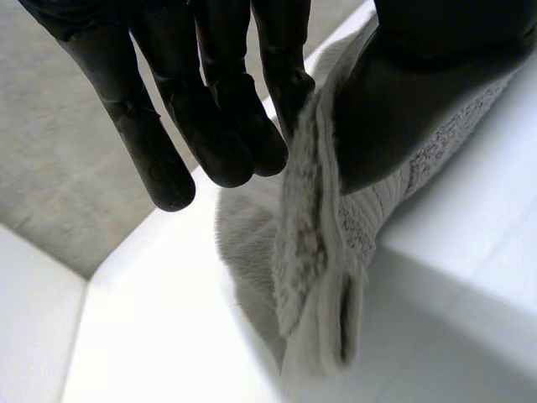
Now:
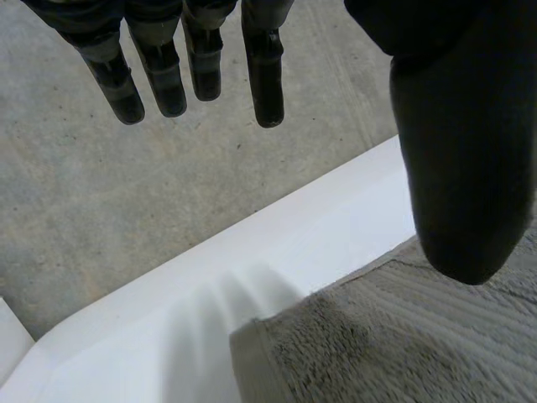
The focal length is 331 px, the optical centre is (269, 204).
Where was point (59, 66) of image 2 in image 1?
[19, 74]
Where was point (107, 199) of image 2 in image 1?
[99, 169]
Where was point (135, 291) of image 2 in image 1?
[145, 229]
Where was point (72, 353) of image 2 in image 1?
[119, 275]
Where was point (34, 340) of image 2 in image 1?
[87, 281]
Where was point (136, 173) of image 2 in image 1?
[113, 143]
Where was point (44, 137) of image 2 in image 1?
[32, 135]
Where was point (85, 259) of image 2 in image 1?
[100, 218]
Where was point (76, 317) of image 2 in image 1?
[110, 258]
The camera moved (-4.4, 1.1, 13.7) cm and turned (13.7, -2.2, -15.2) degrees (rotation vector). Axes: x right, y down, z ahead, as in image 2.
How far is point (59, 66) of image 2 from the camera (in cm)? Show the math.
Same point in image 1: (19, 74)
Lens distortion: small
With the camera's turn undone = (19, 74) rotated by (-13.7, 2.2, 15.2) degrees = (85, 108)
Parallax in y = 108 − 66 = 42 px
Pixels from centre = 108 − 204 = -96 px
Depth = (focal length × move down − pixels from centre × move ahead) / parallax = (331 × 1.1 − (-96) × 13.7) / 42 = (364.1 − (-1315.2)) / 42 = 1679.3 / 42 = 40.0 cm
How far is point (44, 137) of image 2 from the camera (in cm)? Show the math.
Same point in image 1: (32, 135)
Lens distortion: small
With the camera's turn undone = (32, 135) rotated by (-13.7, 2.2, 15.2) degrees = (74, 161)
Parallax in x = 74 − 44 = 30 px
Pixels from centre = 74 − 269 = -195 px
Depth = (focal length × move right − pixels from centre × move ahead) / parallax = (331 × (-4.4) − (-195) × 13.7) / 30 = (-1456.4 − (-2671.5)) / 30 = 1215.1 / 30 = 40.5 cm
